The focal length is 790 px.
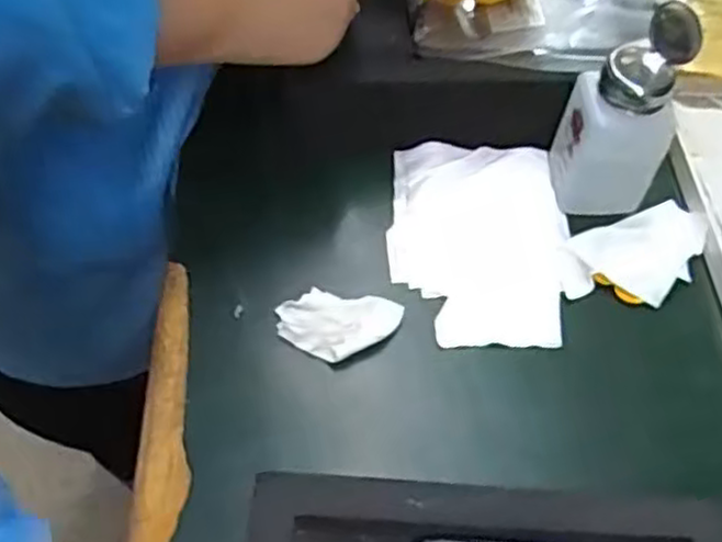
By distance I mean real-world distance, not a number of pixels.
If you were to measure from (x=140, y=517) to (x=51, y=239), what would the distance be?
0.201m

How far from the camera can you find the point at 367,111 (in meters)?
0.500

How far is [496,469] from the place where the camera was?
16.17 inches

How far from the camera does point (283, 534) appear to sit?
357 millimetres

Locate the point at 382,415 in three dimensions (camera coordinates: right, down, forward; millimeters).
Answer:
(11, 76, 421)

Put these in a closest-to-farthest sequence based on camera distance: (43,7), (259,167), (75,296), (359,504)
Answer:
(43,7)
(359,504)
(259,167)
(75,296)

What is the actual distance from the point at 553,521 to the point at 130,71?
28.0 centimetres

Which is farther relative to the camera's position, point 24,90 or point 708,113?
point 708,113

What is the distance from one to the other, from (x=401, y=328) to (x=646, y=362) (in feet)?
0.465

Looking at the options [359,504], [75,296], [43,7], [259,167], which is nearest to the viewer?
[43,7]

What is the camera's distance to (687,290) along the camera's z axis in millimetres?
469

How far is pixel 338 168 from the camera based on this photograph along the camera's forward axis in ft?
1.703

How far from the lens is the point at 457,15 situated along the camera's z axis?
0.533 metres

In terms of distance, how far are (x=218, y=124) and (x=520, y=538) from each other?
30.8 centimetres

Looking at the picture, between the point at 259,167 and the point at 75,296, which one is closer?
the point at 259,167

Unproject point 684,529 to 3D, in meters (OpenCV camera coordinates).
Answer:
(0.150, 0.120, 0.364)

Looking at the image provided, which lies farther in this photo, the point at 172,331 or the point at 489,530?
the point at 172,331

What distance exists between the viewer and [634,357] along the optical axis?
17.68 inches

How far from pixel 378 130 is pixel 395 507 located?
9.76 inches

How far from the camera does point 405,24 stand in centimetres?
54.1

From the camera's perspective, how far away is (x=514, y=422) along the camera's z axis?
425 millimetres

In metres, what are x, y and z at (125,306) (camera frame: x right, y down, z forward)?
(-0.175, 0.027, 0.604)

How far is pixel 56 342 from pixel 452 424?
1.245 feet
